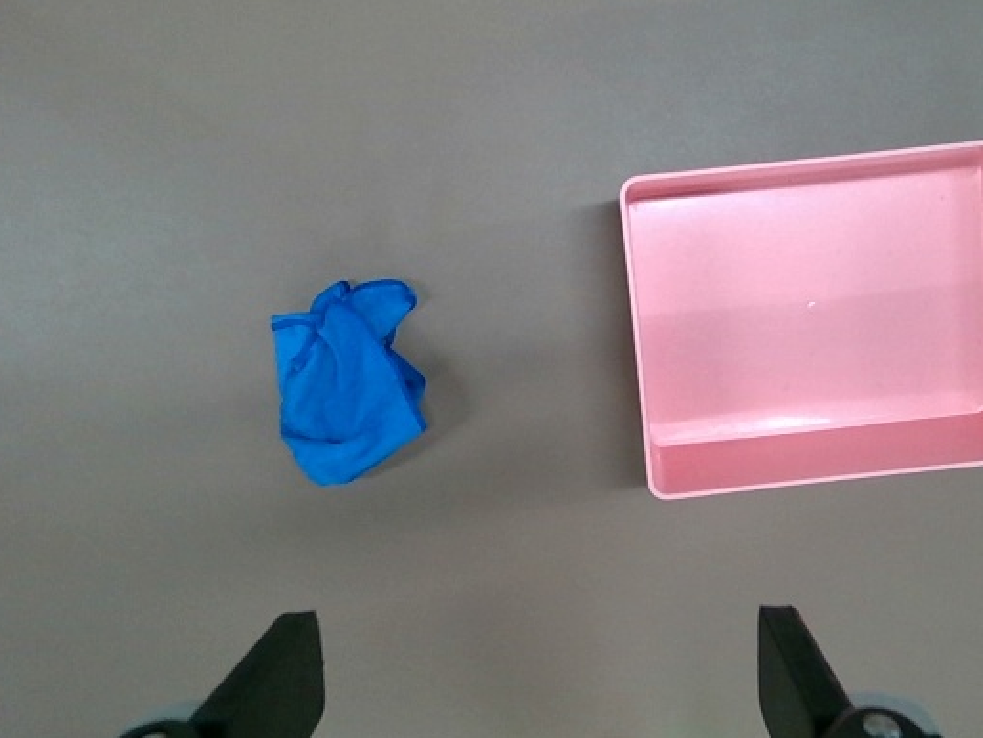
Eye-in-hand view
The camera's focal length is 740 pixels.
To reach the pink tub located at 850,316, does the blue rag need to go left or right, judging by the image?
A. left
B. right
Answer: B.
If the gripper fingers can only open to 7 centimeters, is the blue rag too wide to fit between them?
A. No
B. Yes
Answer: B.
